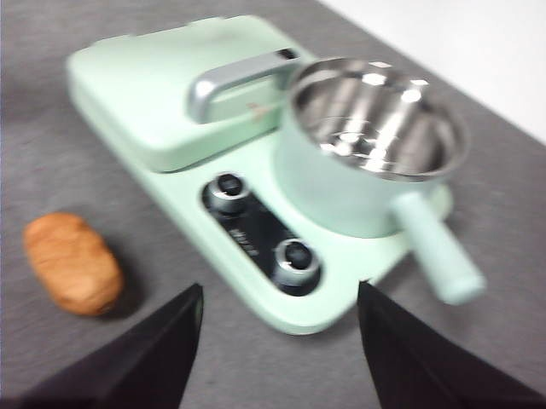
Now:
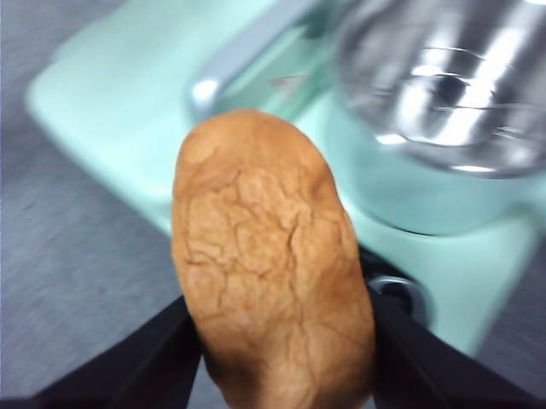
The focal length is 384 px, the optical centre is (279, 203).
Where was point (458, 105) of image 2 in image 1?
[366, 155]
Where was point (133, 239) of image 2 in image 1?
[108, 189]
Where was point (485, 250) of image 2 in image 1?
[365, 251]
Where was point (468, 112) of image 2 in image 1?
[374, 158]
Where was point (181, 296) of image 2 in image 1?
on the gripper
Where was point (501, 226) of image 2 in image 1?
[380, 240]
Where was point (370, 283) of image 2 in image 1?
[283, 239]
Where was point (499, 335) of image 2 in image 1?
hidden
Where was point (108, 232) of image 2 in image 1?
[90, 178]
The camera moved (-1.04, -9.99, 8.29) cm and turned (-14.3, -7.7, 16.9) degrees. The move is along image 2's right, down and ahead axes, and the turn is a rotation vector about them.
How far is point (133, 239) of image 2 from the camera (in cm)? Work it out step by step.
In image 1: (108, 189)
Lens distortion: small
With the camera's turn undone = (108, 189) rotated by (14.3, 7.7, -16.9) degrees = (152, 137)
Shift in y = 137 − 239 = -102 px
Pixels from centre = 137 − 203 = -66 px
Depth = (focal length × move down − pixels from centre × move ahead) / shift = (384 × (-9.99) − (-66) × 8.29) / (-102) = (-3836.16 − (-547.14)) / (-102) = -3289.02 / (-102) = 32.2 cm
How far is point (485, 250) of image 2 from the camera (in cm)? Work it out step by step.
In image 1: (365, 251)
Lens distortion: small
With the camera's turn undone = (365, 251) rotated by (14.3, 7.7, -16.9) degrees = (418, 119)
Shift in y = 119 − 250 = -131 px
Pixels from centre = 119 − 203 = -84 px
Depth = (focal length × move down − pixels from centre × move ahead) / shift = (384 × (-9.99) − (-84) × 8.29) / (-131) = (-3836.16 − (-696.36)) / (-131) = -3139.8 / (-131) = 24.0 cm
